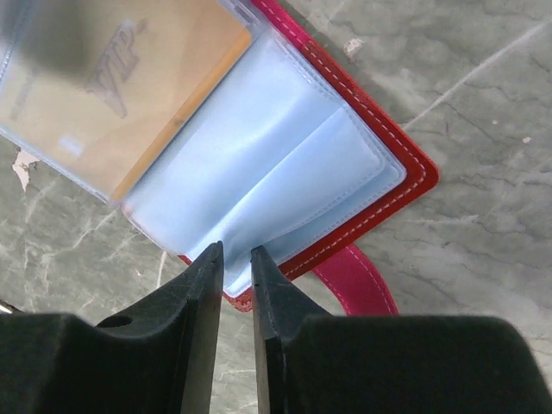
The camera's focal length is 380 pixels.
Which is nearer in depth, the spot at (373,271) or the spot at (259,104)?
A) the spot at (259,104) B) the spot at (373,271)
A) the spot at (259,104)
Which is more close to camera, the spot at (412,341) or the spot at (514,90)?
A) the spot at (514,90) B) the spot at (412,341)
B) the spot at (412,341)
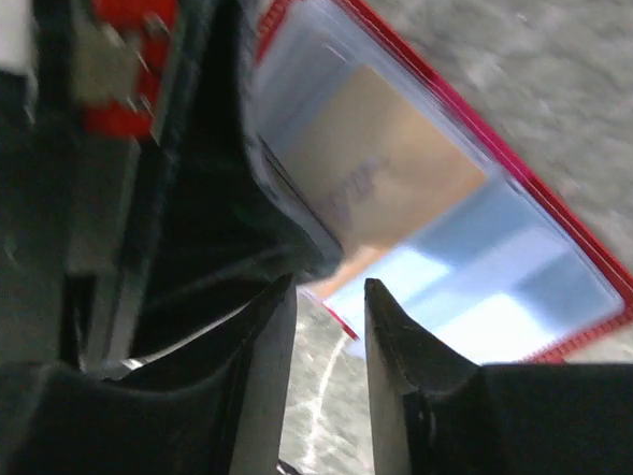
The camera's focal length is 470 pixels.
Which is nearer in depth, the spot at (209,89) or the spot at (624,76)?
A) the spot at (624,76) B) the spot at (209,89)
B) the spot at (209,89)
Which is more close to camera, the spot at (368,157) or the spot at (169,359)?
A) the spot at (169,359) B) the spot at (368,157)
A) the spot at (169,359)
